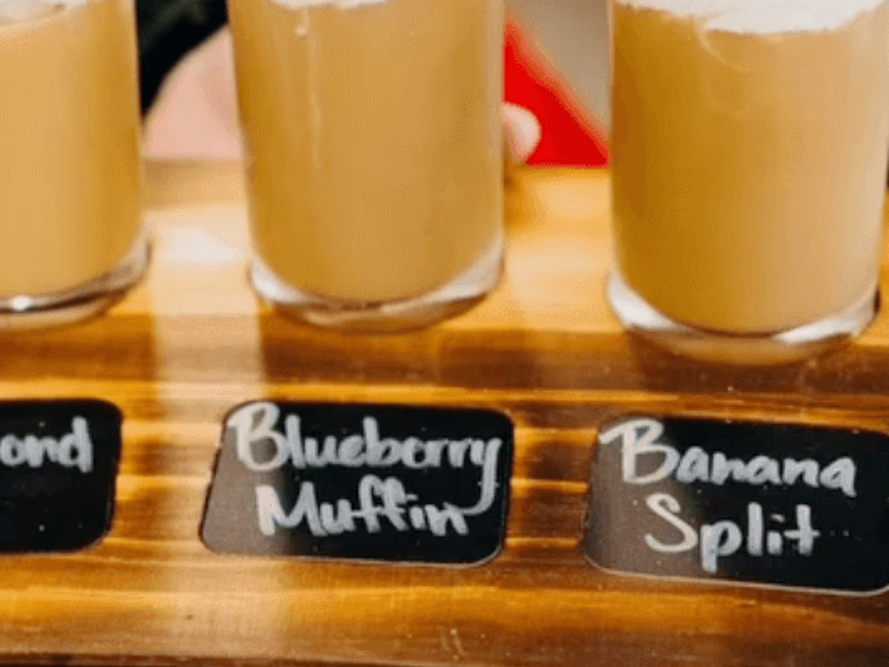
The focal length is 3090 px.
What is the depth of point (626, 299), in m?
0.605
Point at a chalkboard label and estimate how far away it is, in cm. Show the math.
Pixel: (362, 481)
Opposite edges: (215, 481), (508, 481)
Apparent size = 508 − 215 = 293 px
Real size ≈ 5.4 cm
Depth = focal length × real size / apparent size = 3090 × 5.4 / 293 = 56.9 cm
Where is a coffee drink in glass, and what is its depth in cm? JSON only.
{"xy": [752, 74], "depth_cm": 55.8}
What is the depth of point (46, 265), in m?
0.619
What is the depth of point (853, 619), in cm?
52.7
